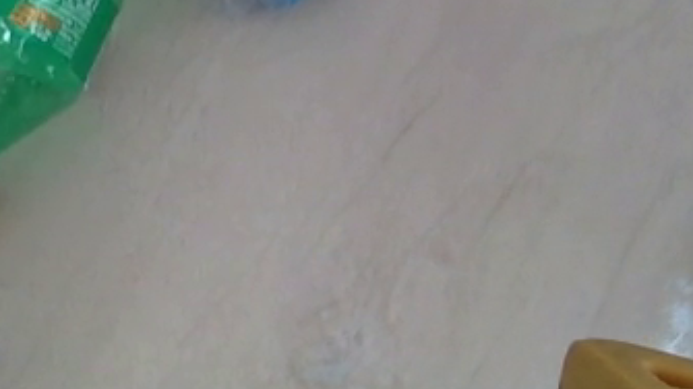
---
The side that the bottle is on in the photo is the left.
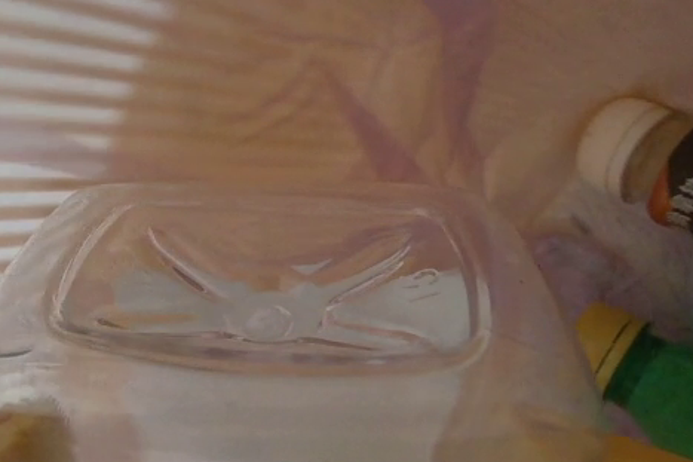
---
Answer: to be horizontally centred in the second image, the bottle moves left.
